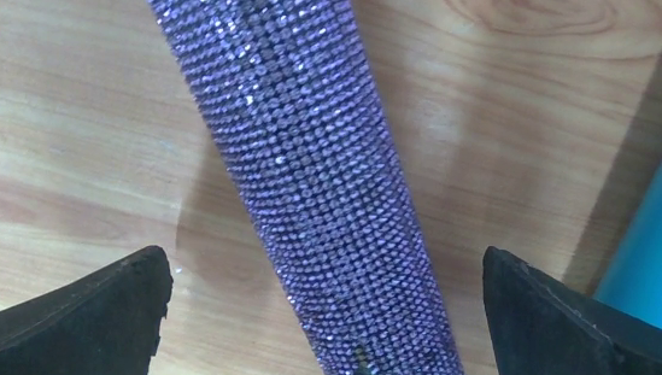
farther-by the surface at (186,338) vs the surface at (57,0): 4 cm
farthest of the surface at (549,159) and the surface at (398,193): the surface at (549,159)
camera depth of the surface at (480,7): 13 cm
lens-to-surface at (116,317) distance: 11 cm
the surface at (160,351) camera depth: 17 cm
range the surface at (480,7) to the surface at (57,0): 11 cm
